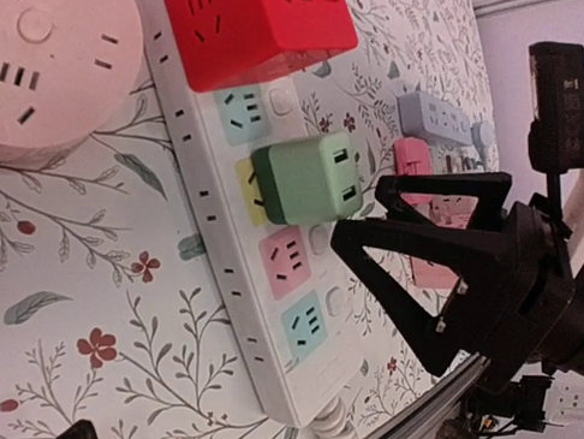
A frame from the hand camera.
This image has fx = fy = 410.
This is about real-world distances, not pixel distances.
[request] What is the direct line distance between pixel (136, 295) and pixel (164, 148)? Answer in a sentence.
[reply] The distance separating pixel (136, 295) and pixel (164, 148) is roughly 7.6 centimeters.
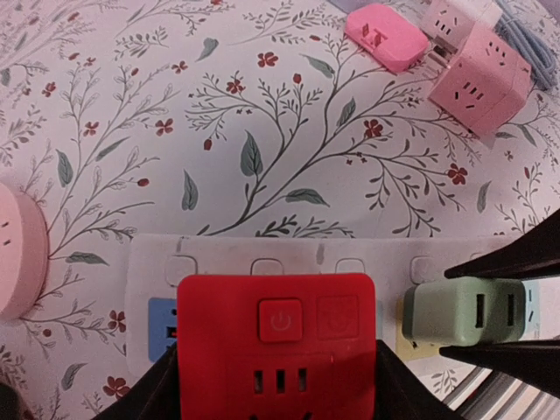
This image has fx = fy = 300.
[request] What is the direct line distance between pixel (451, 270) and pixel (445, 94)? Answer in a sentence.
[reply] The distance separating pixel (451, 270) and pixel (445, 94) is roughly 15.4 centimeters.
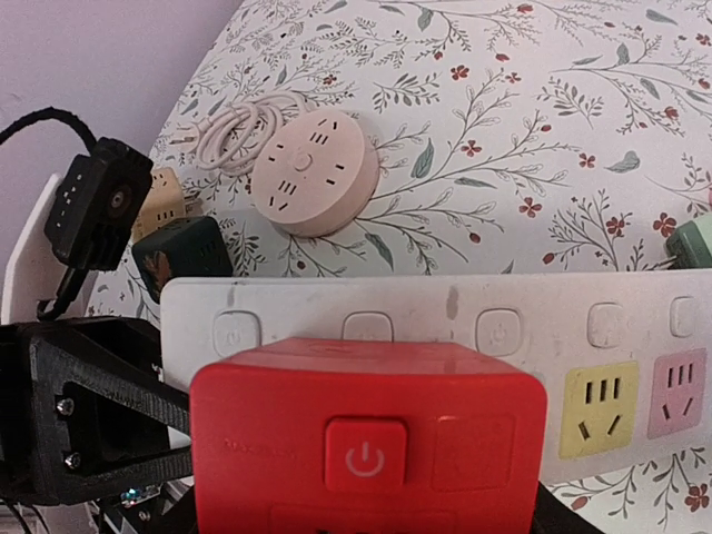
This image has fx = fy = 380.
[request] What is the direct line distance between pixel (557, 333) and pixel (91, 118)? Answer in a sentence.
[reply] The distance separating pixel (557, 333) and pixel (91, 118) is roughly 55.9 centimeters.
